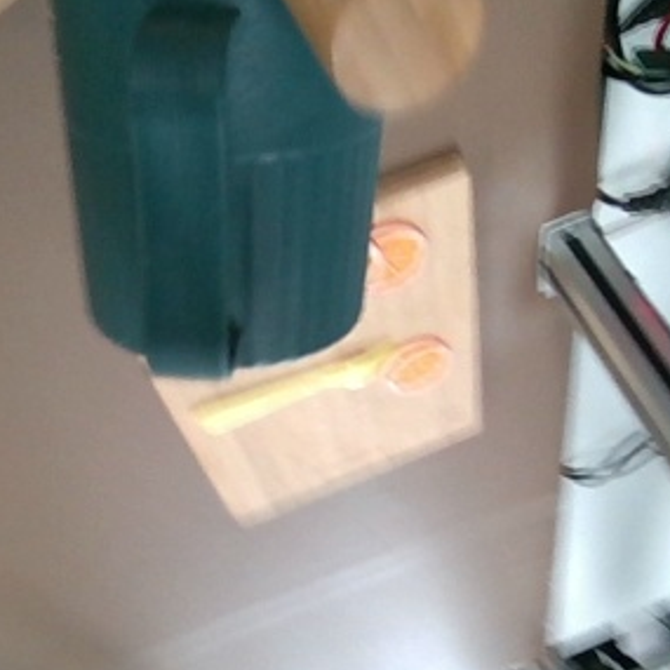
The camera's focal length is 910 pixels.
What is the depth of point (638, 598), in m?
1.52
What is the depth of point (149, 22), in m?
0.17
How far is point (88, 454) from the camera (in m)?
0.69
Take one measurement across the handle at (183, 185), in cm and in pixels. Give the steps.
Physical size ≈ 8.0 cm
Edges: (183, 5), (183, 374)
Size in pixels = 374 - 5 = 369 px
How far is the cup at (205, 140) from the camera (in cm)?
19.4
